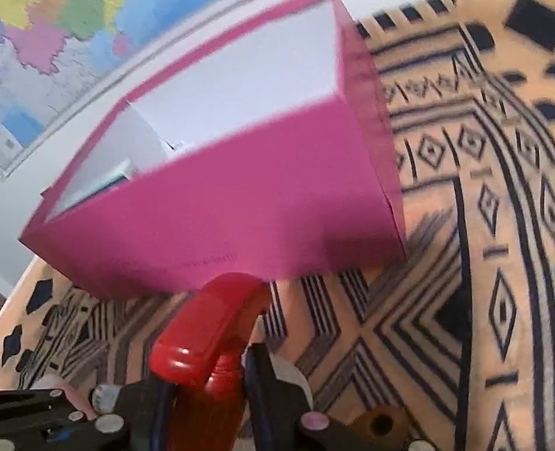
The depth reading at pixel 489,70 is 0.281 m.
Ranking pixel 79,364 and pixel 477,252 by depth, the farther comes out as pixel 79,364.
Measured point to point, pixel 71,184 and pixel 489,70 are 0.433 m apart.
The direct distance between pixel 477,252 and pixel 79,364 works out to 0.311 m.
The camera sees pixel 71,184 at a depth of 0.321 m.
